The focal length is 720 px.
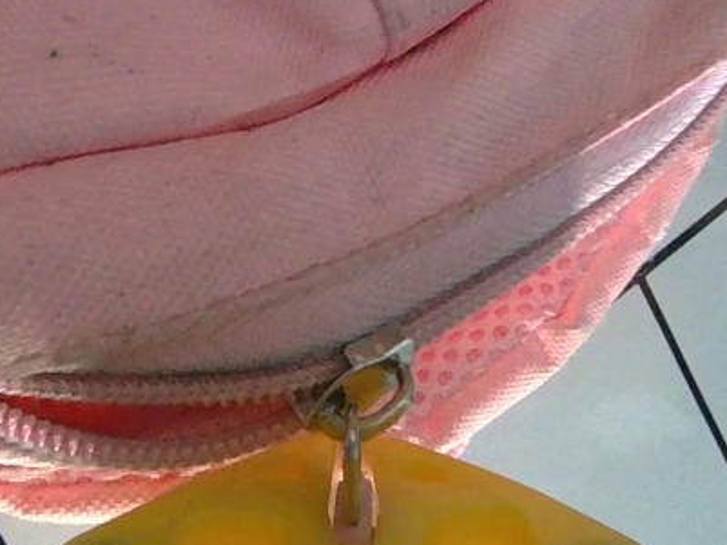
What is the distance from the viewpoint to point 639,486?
0.240 metres

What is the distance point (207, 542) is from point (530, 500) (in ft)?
0.108

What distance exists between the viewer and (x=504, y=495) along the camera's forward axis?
7.7 cm

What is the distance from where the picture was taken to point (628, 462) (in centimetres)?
23.9

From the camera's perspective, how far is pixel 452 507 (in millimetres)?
75

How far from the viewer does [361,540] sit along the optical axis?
6.9 centimetres

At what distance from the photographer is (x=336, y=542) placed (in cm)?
6.9

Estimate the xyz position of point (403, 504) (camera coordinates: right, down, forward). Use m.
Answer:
(0.004, 0.023, 0.075)

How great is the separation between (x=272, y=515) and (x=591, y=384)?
0.182m

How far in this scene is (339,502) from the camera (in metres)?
0.076

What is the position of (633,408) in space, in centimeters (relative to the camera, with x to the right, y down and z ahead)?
(8.8, 4.4, 24.2)

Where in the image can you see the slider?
(376, 382)

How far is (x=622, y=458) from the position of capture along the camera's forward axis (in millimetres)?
238
